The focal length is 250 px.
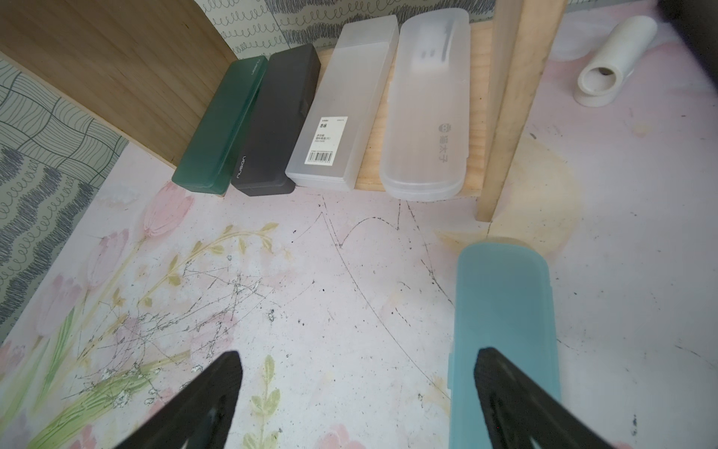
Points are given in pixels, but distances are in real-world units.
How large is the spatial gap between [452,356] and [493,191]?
0.136m

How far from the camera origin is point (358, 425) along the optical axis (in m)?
0.231

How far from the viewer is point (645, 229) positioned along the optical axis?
0.220 m

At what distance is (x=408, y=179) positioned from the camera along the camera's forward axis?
21.5 cm

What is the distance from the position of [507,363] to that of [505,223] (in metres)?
0.210

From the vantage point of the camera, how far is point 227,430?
3.49 inches

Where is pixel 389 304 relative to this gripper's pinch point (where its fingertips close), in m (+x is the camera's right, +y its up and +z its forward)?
(0.035, -0.032, 0.169)

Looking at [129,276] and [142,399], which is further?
[129,276]

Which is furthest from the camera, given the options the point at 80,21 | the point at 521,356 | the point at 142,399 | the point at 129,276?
the point at 129,276

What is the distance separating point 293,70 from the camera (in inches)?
12.47

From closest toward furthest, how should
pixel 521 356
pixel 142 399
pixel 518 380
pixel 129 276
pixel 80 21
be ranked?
pixel 518 380, pixel 521 356, pixel 80 21, pixel 142 399, pixel 129 276

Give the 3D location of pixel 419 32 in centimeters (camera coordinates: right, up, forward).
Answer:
(7.1, 19.4, 27.9)

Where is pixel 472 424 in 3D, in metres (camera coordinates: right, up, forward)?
(0.090, -0.147, 0.194)

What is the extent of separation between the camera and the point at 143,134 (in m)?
0.296

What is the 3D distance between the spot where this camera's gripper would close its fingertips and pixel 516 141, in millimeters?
152

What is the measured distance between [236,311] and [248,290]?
1.07 inches

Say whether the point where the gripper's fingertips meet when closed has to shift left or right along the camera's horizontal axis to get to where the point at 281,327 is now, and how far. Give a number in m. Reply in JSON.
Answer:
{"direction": "left", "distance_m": 0.087}

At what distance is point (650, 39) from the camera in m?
0.232

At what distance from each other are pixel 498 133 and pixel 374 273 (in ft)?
0.585

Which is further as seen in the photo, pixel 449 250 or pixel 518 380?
pixel 449 250

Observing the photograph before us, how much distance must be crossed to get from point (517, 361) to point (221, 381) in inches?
8.45

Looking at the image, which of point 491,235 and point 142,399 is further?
point 142,399

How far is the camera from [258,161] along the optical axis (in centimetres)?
27.6

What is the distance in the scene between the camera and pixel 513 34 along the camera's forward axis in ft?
0.367

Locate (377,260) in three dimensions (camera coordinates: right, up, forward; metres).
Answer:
(0.025, -0.043, 0.286)

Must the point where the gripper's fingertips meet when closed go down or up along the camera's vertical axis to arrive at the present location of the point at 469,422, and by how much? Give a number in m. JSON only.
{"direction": "down", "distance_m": 0.096}

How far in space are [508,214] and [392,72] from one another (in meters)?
0.188
